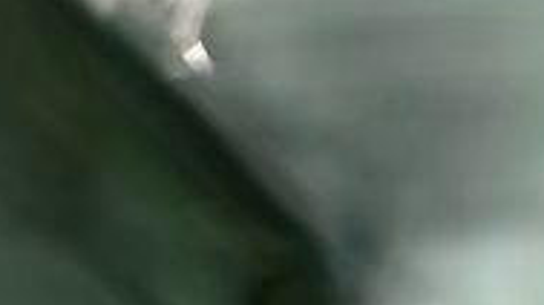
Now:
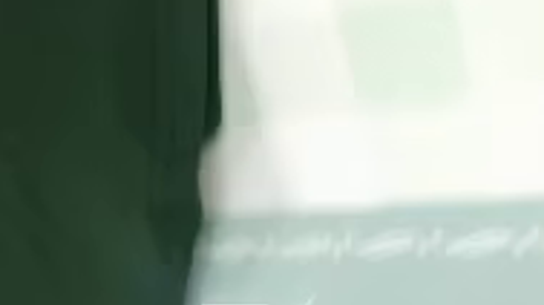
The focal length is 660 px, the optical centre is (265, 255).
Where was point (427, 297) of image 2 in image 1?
out of view
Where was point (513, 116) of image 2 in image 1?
out of view
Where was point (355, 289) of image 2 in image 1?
out of view
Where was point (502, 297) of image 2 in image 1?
out of view
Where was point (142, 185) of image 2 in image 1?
out of view
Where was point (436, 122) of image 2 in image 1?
out of view
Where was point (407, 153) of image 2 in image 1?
out of view
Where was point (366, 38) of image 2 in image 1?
out of view
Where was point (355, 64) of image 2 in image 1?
out of view
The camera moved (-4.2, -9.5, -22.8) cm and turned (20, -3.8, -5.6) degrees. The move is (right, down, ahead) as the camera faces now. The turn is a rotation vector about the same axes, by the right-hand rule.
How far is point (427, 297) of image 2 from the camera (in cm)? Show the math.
Same point in image 1: out of view, so can't triangulate
Depth by eye ≈ 27.7 cm
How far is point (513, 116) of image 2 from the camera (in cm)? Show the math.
Same point in image 1: out of view, so can't triangulate
Depth by eye ≈ 22.7 cm
